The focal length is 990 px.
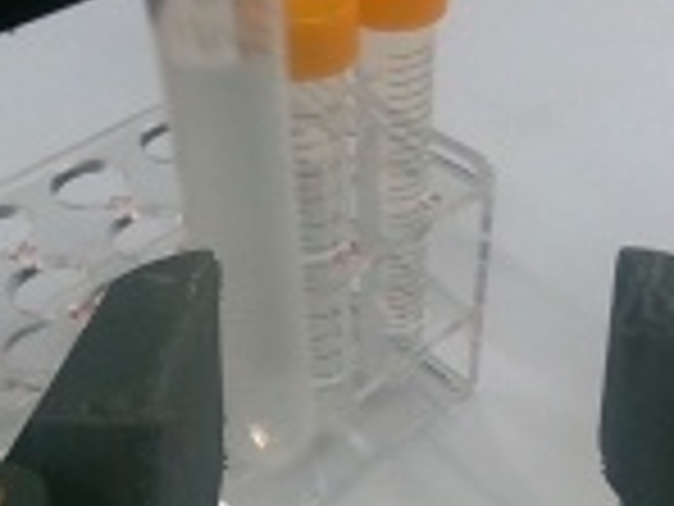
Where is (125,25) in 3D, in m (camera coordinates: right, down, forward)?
(-0.089, -0.094, 0.425)

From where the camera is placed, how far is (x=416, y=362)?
253 mm

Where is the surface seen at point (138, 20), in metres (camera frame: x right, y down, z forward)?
(-0.083, -0.097, 0.427)

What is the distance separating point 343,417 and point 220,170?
0.14 metres

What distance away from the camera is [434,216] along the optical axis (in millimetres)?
212

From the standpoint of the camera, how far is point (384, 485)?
0.24 meters

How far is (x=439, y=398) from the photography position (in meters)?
0.26

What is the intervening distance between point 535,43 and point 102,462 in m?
0.35

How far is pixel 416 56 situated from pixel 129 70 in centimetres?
22.6

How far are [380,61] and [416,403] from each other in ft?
0.32

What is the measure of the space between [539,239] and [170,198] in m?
0.13

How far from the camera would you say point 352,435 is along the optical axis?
0.812 feet

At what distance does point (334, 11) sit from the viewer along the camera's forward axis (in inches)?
6.82

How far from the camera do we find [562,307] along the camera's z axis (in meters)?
0.28

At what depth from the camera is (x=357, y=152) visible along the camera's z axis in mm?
211

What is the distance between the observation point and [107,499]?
7.1 centimetres

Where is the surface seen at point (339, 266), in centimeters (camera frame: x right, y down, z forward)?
(0.1, 0.3, 20.7)

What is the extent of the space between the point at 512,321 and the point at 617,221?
5.8cm
